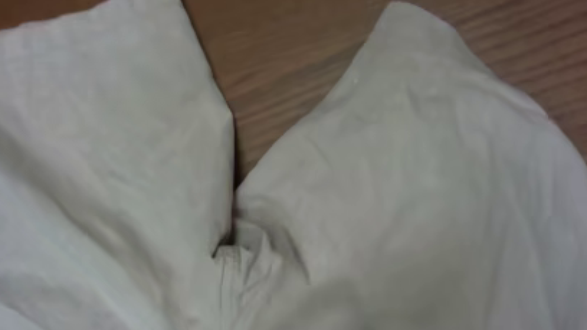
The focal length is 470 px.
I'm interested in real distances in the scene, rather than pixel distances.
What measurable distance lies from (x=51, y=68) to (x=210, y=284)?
24.4 centimetres

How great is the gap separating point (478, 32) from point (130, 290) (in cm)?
32.2

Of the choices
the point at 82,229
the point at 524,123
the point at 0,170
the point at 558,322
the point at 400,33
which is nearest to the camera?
the point at 558,322

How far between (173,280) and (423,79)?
0.24 metres

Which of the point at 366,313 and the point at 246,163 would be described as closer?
the point at 366,313

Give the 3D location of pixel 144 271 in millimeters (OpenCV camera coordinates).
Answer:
(-118, 84, 358)

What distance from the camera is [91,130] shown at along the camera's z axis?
39.2 centimetres

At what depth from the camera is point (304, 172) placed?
0.35 m

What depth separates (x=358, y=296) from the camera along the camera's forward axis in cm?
32.3

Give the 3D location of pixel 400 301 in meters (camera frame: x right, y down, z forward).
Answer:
(0.073, 0.093, 0.317)

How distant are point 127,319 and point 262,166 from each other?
16.1 cm

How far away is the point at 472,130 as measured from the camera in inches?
12.90

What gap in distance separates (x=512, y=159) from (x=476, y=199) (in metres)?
0.04

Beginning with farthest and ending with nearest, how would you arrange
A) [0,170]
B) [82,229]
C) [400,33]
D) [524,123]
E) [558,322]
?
[0,170] → [82,229] → [400,33] → [524,123] → [558,322]

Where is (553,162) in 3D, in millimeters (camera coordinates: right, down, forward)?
(169, -1, 314)

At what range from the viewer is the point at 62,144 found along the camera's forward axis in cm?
39.6

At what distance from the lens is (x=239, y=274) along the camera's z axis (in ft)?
1.12

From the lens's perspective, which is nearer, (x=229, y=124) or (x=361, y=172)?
(x=361, y=172)

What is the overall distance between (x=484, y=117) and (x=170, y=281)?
0.844 ft

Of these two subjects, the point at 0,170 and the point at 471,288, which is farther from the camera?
the point at 0,170

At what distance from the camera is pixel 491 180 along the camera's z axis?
1.047 ft

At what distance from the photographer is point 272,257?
34.0 cm

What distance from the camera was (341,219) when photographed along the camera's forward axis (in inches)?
13.18
